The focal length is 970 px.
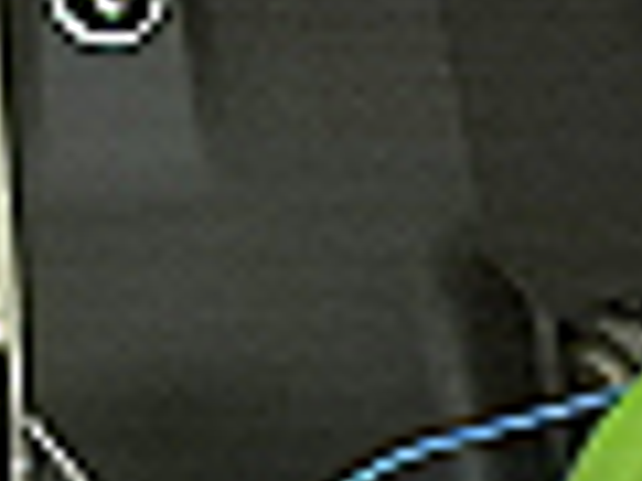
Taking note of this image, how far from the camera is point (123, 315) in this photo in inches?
17.01

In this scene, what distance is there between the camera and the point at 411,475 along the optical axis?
43.0cm

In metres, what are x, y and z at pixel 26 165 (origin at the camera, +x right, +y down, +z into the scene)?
(-0.132, -0.034, 0.439)

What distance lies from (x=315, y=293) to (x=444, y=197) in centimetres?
8.1

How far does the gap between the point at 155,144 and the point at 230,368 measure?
4.35 inches

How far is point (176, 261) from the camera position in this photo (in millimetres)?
443

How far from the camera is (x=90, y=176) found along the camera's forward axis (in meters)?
0.445

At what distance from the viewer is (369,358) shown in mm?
444

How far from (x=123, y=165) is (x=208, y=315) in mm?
80

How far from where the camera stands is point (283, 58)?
479 mm

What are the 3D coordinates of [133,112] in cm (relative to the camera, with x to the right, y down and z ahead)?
(-8.7, -6.0, 45.6)

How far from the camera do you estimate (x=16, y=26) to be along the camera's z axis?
0.451 metres

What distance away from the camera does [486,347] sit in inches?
17.39

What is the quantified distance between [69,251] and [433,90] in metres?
0.195

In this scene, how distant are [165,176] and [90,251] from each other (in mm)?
49

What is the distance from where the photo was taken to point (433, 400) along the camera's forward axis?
0.442 metres

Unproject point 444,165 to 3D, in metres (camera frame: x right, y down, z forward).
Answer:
(0.061, -0.037, 0.479)

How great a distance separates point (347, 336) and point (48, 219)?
14.4 cm
